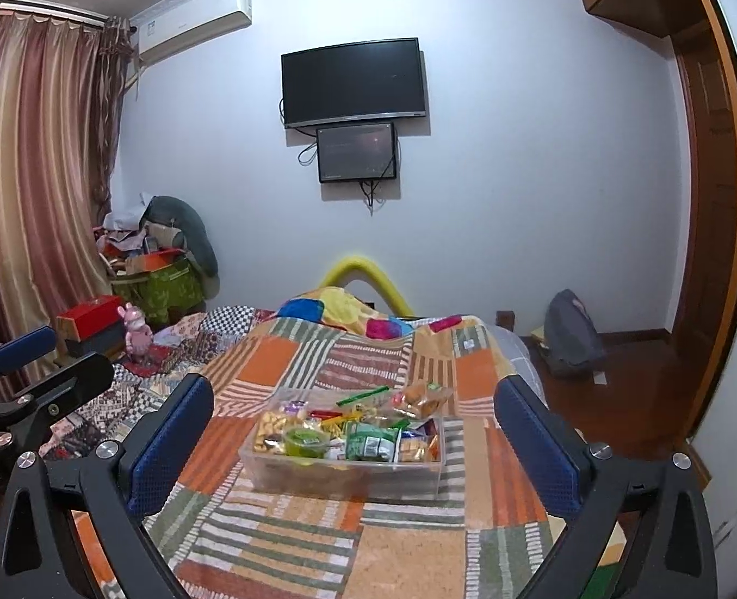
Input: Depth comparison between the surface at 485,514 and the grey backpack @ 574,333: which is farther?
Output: the grey backpack @ 574,333
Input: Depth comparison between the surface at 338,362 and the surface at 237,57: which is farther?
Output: the surface at 237,57
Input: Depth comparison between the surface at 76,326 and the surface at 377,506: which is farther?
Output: the surface at 76,326
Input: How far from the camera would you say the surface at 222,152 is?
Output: about 168.1 cm
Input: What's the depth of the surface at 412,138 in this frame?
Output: about 154.0 cm
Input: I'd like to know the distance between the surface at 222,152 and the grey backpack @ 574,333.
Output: about 215.6 cm
